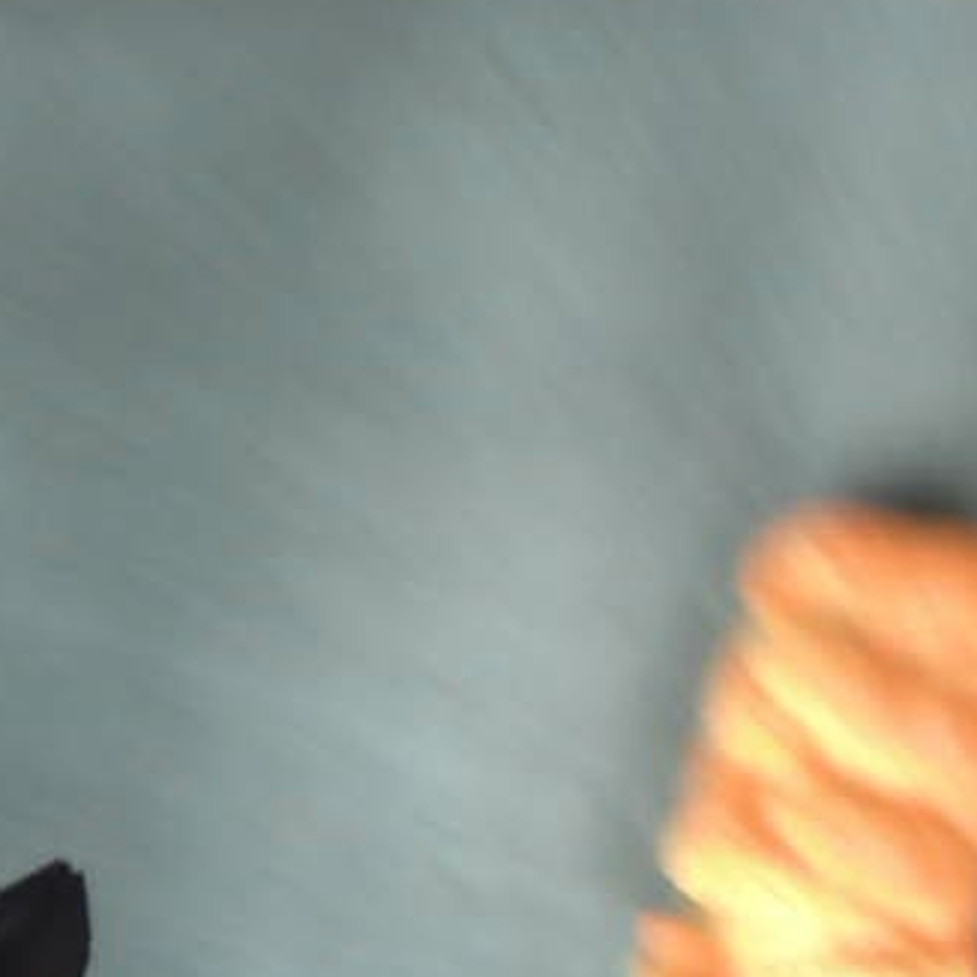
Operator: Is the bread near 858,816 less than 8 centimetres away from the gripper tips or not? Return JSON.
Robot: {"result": false}
